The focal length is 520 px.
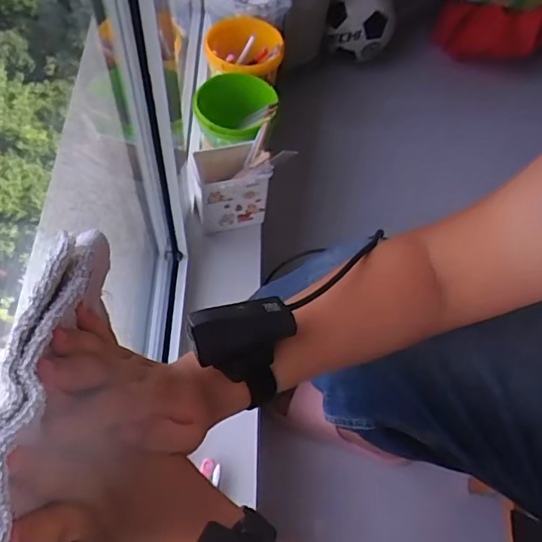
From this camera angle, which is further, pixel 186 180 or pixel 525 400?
pixel 186 180

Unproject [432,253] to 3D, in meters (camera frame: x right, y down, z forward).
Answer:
(0.121, -0.013, 0.395)

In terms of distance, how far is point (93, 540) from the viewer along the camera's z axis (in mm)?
269

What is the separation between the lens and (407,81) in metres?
1.439

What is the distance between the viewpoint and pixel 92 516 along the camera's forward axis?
0.871 feet

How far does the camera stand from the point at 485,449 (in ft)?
1.573

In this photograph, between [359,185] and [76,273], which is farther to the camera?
[359,185]

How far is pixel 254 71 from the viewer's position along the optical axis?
0.885 meters

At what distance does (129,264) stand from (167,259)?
6.5 cm

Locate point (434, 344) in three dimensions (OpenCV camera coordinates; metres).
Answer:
(0.142, 0.064, 0.455)

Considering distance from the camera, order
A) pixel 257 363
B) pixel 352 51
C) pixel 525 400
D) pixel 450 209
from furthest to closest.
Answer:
pixel 450 209 → pixel 352 51 → pixel 525 400 → pixel 257 363

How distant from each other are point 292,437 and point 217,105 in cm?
57.2

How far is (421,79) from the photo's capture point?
4.729 ft

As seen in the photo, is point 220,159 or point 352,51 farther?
point 352,51

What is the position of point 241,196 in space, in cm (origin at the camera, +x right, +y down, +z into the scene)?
(-4.5, -11.2, 80.0)

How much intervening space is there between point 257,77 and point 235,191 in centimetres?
23.0

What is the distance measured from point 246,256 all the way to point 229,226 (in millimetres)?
82

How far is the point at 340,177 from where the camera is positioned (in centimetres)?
155.8

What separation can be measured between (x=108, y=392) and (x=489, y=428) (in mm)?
359

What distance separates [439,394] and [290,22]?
38.02 inches

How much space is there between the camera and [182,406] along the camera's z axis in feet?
1.000

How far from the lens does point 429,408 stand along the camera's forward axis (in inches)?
18.92

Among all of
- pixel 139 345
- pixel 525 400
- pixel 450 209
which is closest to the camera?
pixel 525 400
